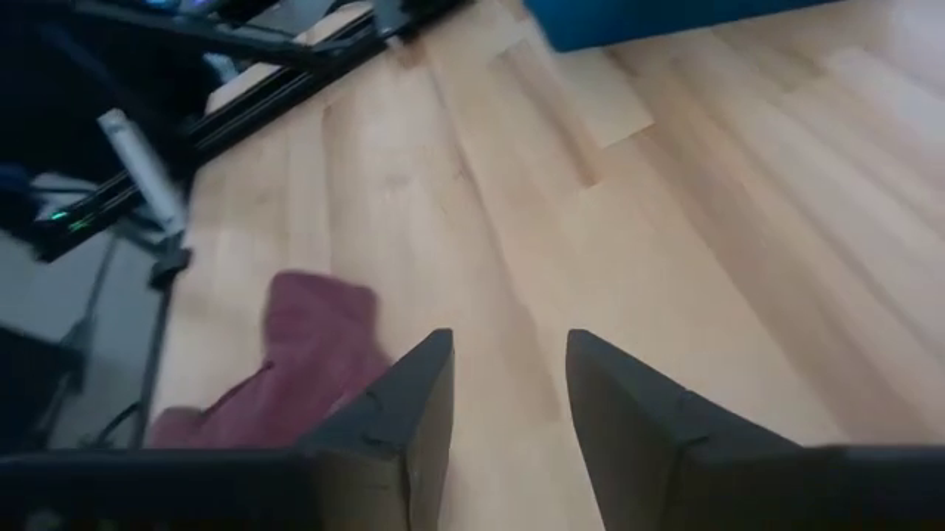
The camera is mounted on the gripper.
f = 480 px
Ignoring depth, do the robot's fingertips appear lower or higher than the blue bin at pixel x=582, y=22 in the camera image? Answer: lower
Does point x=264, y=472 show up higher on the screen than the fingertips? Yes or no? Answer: no
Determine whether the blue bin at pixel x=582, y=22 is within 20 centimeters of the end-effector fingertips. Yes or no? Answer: no
